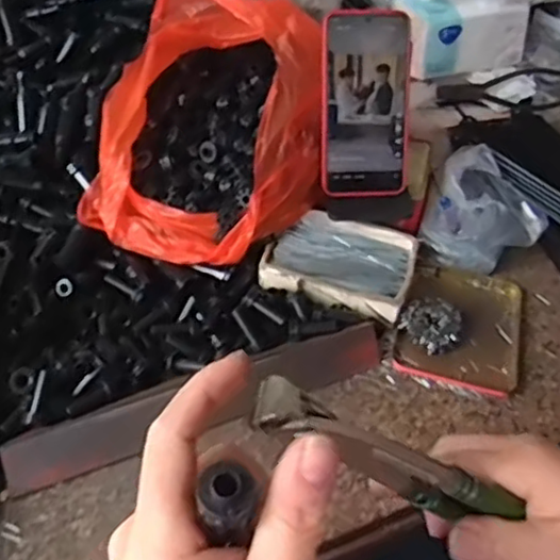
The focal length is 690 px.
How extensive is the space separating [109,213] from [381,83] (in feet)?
0.866

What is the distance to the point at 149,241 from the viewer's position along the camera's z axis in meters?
0.599

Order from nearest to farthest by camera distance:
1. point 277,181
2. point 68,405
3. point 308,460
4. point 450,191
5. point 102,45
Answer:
point 308,460 → point 68,405 → point 277,181 → point 450,191 → point 102,45

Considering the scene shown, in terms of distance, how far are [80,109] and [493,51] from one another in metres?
0.494

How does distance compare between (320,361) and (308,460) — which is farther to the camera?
(320,361)

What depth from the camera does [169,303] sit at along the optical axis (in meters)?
0.580

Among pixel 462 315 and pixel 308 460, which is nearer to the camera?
pixel 308 460

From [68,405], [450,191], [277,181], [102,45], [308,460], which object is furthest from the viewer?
[102,45]

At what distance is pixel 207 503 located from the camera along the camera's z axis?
0.774ft

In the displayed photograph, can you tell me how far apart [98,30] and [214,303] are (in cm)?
38.7

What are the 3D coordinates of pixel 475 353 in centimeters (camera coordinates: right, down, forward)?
(16.4, 6.0, 58.5)

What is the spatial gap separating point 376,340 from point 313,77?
0.793 feet

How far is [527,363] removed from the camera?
582 millimetres

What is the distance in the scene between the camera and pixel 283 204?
0.598 m

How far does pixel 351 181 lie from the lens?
62.0 cm

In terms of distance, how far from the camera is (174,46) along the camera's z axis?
0.641m

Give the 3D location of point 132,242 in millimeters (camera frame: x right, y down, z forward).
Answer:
(-127, -35, 601)

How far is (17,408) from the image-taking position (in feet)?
1.727

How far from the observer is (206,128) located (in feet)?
2.066

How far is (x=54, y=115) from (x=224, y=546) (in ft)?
1.609

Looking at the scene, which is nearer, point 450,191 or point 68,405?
point 68,405

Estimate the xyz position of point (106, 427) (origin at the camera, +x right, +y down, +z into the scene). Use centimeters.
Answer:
(-12.4, 10.3, 51.9)

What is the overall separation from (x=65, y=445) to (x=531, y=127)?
0.592 meters
